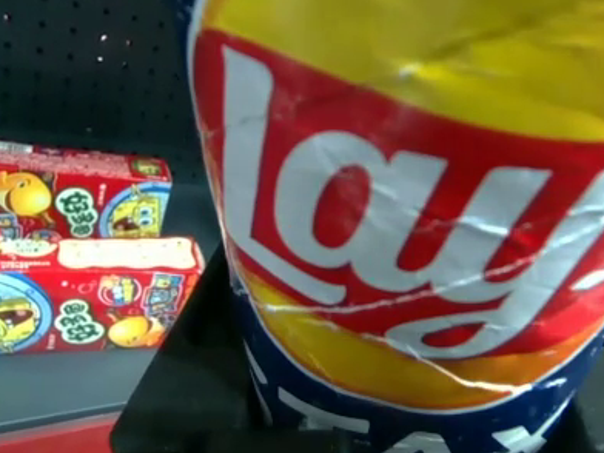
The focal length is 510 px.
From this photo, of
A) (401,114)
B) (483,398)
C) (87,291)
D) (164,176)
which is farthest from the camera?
(164,176)

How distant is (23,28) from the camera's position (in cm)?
44.7

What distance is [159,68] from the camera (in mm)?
508

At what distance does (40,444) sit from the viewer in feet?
1.146

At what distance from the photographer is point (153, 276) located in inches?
14.53

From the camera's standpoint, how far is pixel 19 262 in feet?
1.093

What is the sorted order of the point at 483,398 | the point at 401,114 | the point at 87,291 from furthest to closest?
the point at 87,291, the point at 483,398, the point at 401,114

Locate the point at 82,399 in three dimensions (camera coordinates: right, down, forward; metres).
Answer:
(-0.151, 0.119, 0.371)

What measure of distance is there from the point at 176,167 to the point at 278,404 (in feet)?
1.753

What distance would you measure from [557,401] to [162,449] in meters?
0.055

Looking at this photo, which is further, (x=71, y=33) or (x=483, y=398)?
(x=71, y=33)

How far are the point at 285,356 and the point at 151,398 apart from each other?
2.4 centimetres

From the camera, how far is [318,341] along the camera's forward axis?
6.4 cm

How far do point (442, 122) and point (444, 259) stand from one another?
15mm

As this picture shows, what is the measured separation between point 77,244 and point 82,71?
0.207 metres

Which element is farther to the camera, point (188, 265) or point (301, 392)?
point (188, 265)

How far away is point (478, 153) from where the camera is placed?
0.149ft

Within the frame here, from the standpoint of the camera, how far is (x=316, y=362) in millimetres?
66

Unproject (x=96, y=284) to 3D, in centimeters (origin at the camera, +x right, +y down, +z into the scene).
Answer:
(-13.7, 3.8, 35.6)

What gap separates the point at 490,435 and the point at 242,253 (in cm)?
4.3

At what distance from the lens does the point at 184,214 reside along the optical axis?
55.5 cm

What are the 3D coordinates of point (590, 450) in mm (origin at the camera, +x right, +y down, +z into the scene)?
(40, 31, 69)

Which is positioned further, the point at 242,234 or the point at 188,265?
the point at 188,265
